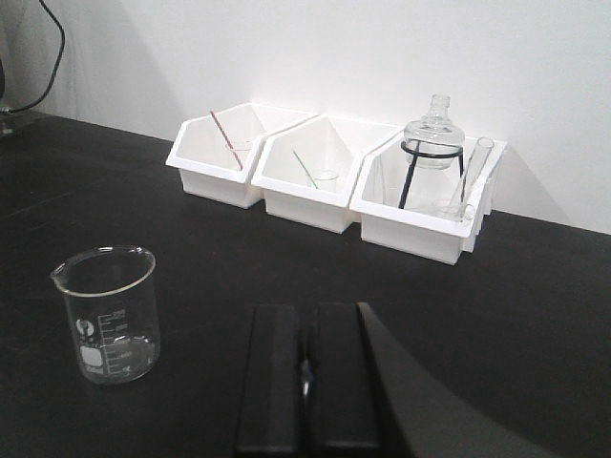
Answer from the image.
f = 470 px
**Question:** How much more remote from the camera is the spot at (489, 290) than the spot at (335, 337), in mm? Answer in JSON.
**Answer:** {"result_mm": 444}

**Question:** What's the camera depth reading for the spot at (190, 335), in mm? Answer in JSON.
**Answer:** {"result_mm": 462}

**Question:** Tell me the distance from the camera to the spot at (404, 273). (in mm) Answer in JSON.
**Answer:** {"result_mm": 574}

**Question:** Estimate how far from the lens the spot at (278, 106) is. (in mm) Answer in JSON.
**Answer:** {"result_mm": 871}

